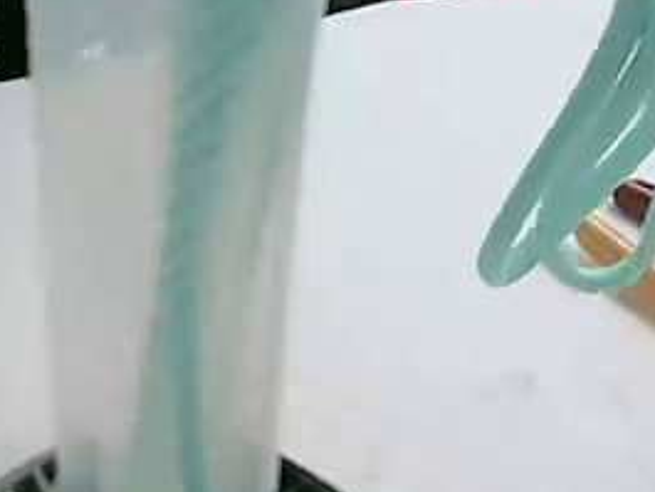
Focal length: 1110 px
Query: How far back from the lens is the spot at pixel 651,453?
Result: around 33.8 centimeters
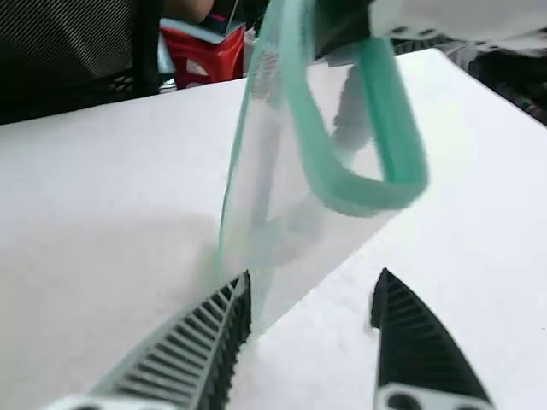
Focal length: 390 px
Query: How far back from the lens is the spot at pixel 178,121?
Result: around 43.3 centimeters
